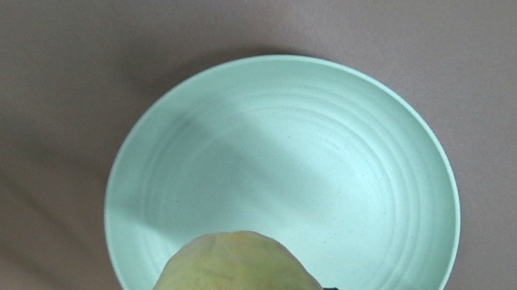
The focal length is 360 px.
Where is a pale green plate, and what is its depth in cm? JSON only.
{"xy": [294, 150], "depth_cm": 23.3}
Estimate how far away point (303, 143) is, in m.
0.231
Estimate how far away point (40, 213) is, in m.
0.263
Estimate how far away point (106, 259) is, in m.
0.270
